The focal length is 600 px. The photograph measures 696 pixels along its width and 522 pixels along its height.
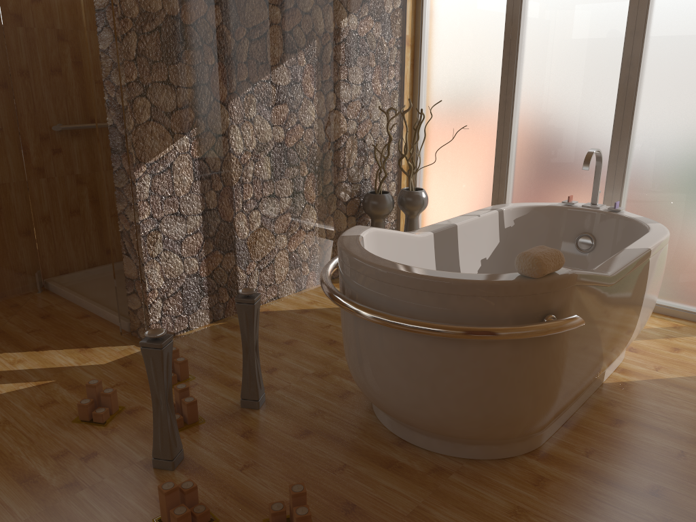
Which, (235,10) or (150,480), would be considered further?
(235,10)

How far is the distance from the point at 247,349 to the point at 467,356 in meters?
0.90

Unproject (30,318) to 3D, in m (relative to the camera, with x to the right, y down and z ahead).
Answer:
(-1.69, 0.31, 3.22)

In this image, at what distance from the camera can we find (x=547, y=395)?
1.91 m

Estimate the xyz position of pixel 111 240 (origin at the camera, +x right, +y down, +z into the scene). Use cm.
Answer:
(-112, -10, 286)

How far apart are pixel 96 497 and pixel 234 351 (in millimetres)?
1061

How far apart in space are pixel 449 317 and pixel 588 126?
2.14m

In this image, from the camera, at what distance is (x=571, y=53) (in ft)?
11.0

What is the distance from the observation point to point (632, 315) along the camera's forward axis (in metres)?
2.39

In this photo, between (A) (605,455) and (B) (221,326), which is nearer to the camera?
(A) (605,455)

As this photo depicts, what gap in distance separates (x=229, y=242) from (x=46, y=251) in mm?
1331

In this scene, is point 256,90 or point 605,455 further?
point 256,90

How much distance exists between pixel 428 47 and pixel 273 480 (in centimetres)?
300

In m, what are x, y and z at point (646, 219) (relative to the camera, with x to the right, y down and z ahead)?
(1.42, -0.20, 2.86)

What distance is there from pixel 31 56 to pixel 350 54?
1.79m

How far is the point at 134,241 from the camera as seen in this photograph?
2.72m

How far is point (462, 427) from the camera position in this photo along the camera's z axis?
1914 millimetres

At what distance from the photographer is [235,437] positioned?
2174 mm

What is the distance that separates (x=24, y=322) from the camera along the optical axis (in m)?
3.16

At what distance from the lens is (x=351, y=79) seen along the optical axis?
3559mm

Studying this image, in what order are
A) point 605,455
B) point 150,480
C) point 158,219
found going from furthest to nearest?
point 158,219
point 605,455
point 150,480

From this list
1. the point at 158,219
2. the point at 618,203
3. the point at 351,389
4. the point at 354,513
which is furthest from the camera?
the point at 618,203

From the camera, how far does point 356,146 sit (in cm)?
371
